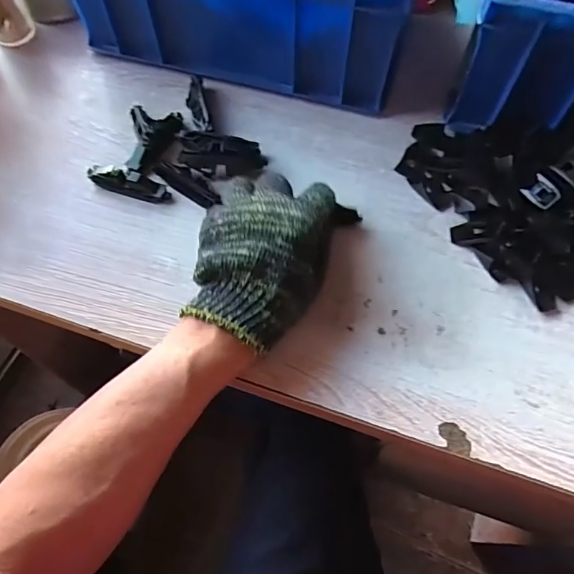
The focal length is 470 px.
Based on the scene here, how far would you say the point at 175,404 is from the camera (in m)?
0.311

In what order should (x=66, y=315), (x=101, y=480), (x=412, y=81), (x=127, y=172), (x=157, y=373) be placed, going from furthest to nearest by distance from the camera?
(x=412, y=81) > (x=127, y=172) > (x=66, y=315) > (x=157, y=373) > (x=101, y=480)

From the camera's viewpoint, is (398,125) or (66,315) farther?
(398,125)

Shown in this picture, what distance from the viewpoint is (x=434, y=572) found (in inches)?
37.49

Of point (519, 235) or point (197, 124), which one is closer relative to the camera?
point (519, 235)

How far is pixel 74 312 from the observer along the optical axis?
1.272 ft

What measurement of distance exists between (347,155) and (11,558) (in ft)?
1.359

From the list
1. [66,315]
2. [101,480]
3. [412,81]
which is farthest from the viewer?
[412,81]

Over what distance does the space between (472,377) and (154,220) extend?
30.5cm

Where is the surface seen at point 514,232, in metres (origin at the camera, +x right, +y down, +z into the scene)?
(0.185, -0.041, 0.406)

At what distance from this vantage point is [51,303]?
39.2 cm

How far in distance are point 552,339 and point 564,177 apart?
13.2cm

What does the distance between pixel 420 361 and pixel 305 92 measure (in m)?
0.291

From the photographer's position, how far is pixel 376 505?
98.3 centimetres

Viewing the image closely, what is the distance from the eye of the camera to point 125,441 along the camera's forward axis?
0.947 ft

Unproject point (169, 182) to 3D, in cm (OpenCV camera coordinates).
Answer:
(-11.2, -9.6, 44.9)

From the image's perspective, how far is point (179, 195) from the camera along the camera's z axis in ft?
1.474

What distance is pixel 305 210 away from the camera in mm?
363

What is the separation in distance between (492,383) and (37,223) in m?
0.431

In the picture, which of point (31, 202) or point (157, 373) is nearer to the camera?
point (157, 373)

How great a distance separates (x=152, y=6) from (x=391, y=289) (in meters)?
0.350

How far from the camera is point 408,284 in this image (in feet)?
1.331

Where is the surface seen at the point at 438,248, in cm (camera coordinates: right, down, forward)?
(13.0, -3.0, 42.4)
